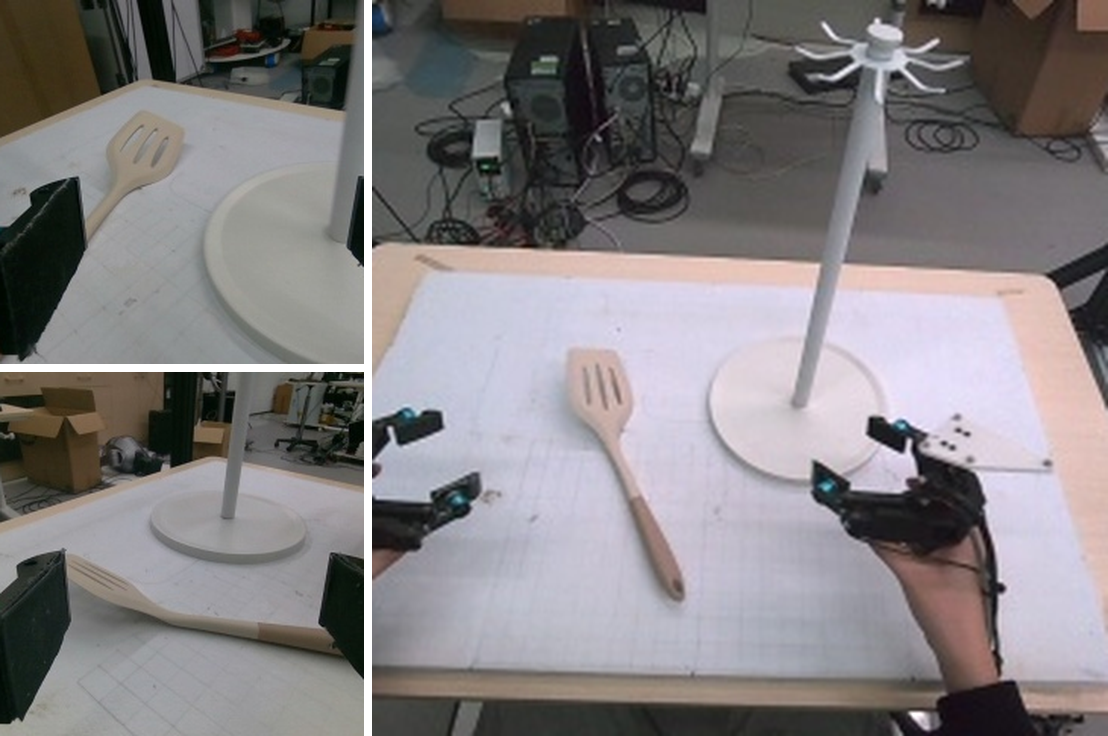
[request] Tell me which of the spot at (147, 453) and the spatula at (197, 619) sits nearer to the lens.
[reply] The spatula at (197, 619), by the look of it.
[request] Tell me which of the spot at (147, 426) and the spot at (32, 670) sits nearer to the lens.
[reply] The spot at (32, 670), by the look of it.
[request] Tell me which of the spot at (313, 454) and the spot at (5, 427) sits nearer to the lens.
[reply] The spot at (5, 427), by the look of it.
[request] Tell me which of the spot at (320, 572) and the spot at (81, 562) sits nearer to the lens.
[reply] The spot at (81, 562), by the look of it.
